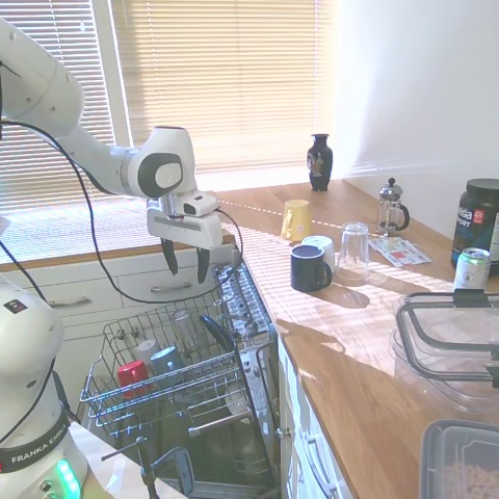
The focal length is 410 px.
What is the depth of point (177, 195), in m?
0.858
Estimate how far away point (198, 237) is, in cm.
88.9
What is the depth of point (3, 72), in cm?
50.9
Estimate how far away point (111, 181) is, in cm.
79.4
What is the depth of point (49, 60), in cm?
55.2
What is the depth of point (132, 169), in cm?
75.8
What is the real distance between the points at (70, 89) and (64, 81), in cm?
1.3
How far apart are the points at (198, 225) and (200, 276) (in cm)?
13.0
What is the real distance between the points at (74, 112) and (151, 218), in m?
0.380
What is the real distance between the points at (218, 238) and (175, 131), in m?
0.239
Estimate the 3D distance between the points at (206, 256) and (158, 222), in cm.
13.7
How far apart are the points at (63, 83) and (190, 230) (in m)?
0.397
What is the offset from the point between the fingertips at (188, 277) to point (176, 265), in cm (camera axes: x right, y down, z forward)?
-3.3, -2.7, 1.6
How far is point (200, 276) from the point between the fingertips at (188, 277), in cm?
5.2
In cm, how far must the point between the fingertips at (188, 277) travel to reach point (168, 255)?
7.0
